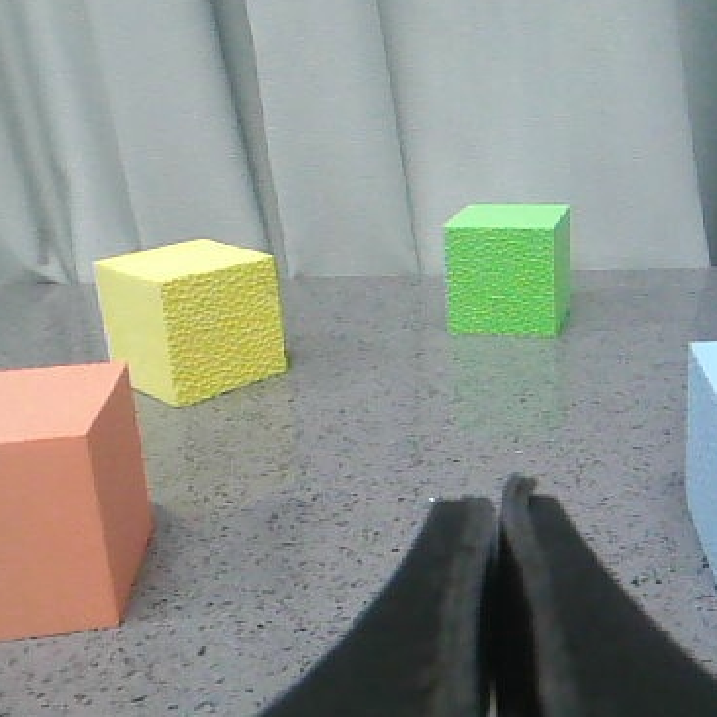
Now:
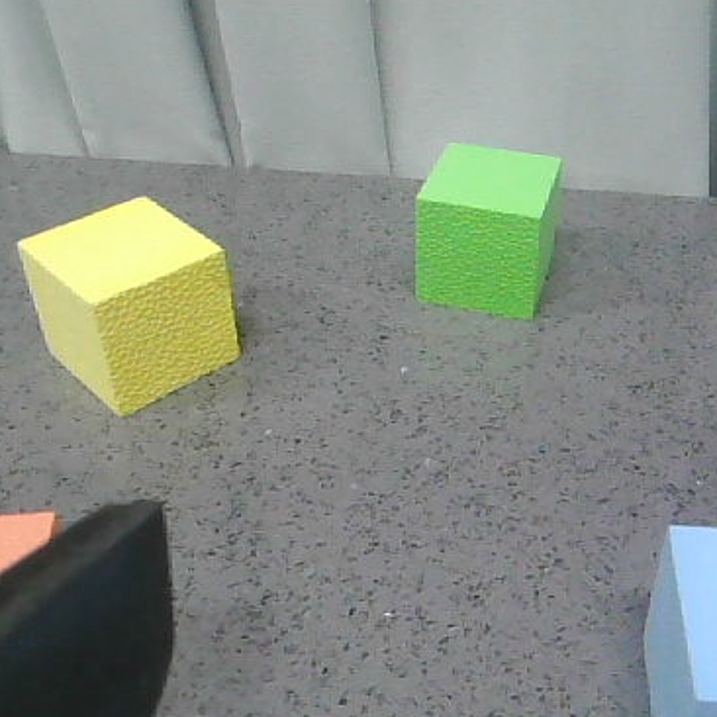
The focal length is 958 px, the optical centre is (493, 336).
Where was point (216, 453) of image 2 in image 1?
[267, 422]
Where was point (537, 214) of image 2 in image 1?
[550, 227]
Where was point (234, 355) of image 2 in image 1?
[281, 367]
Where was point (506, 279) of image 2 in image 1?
[528, 296]
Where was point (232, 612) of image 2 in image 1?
[285, 506]
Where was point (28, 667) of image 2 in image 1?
on the gripper
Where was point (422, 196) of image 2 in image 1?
[448, 226]
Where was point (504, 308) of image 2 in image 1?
[529, 328]
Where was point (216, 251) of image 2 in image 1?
[267, 257]
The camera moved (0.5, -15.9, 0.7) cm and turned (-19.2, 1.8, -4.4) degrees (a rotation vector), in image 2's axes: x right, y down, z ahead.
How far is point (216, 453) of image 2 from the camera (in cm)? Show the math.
Same point in image 1: (267, 422)
Lens distortion: small
With the camera's turn undone = (267, 422) rotated by (19.2, -1.8, 4.4) degrees = (234, 76)
Parallax in y = 76 − 453 = -377 px
Pixels from centre = 76 − 336 = -260 px
Depth = (focal length × move down − pixels from centre × move ahead) / parallax = (958 × (-15.9) − (-260) × 0.7) / (-377) = (-15232.2 − (-182)) / (-377) = -15050.2 / (-377) = 39.9 cm
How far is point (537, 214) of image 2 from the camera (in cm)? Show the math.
Same point in image 1: (550, 227)
Lens distortion: small
With the camera's turn undone = (550, 227) rotated by (19.2, -1.8, 4.4) degrees = (546, -120)
Parallax in y = -120 − 214 = -334 px
Pixels from centre = -120 − 336 = -456 px
Depth = (focal length × move down − pixels from centre × move ahead) / parallax = (958 × (-15.9) − (-456) × 0.7) / (-334) = (-15232.2 − (-319.2)) / (-334) = -14913 / (-334) = 44.6 cm
